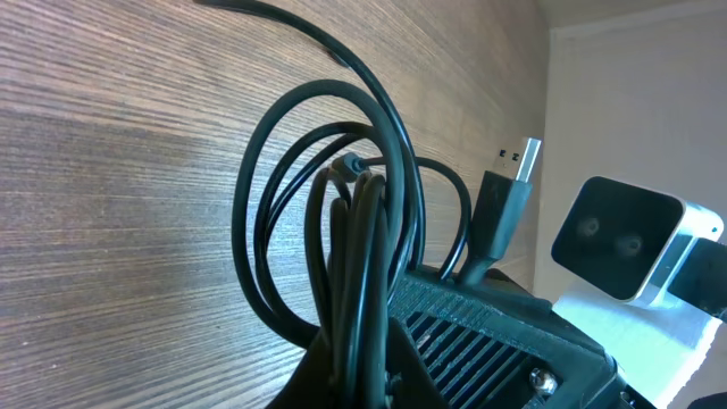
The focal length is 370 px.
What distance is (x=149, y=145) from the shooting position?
0.17 meters

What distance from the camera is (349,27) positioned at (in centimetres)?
28.1

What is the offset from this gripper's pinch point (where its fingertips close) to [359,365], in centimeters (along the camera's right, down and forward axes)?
(0.0, -0.3, -2.5)

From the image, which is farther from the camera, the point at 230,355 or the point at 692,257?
the point at 230,355

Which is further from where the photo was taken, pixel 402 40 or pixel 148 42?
pixel 402 40

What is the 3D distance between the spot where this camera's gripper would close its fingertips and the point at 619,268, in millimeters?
105

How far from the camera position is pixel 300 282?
10.15 inches

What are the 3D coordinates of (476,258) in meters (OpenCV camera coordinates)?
(0.040, 0.019, 0.132)

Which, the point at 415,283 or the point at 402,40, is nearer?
the point at 415,283

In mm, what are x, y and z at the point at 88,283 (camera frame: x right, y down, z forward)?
(-119, 34, 157)

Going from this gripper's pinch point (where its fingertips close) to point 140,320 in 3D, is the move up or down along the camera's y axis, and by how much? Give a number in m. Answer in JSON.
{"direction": "down", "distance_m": 0.022}

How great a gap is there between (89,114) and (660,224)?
0.23 meters

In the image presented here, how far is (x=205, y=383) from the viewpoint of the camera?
0.668 feet

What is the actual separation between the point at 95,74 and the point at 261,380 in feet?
0.63

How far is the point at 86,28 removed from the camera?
0.15 metres

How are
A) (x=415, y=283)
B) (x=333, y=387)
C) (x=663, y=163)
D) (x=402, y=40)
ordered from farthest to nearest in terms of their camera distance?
(x=663, y=163)
(x=402, y=40)
(x=415, y=283)
(x=333, y=387)

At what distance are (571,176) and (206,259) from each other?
0.81 meters

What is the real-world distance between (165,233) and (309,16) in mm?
169

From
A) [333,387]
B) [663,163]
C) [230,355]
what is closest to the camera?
[333,387]

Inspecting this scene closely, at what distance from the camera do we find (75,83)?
0.15 m

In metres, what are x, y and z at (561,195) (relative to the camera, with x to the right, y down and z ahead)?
(0.436, -0.021, 0.809)

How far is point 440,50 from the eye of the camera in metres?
0.40

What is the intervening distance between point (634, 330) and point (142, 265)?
0.21m

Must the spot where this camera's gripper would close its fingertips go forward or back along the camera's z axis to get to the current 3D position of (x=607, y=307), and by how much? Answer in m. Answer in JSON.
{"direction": "forward", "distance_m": 0.050}

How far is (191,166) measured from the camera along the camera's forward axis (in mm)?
191

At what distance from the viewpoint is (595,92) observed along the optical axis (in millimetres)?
773

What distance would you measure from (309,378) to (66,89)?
15.9cm
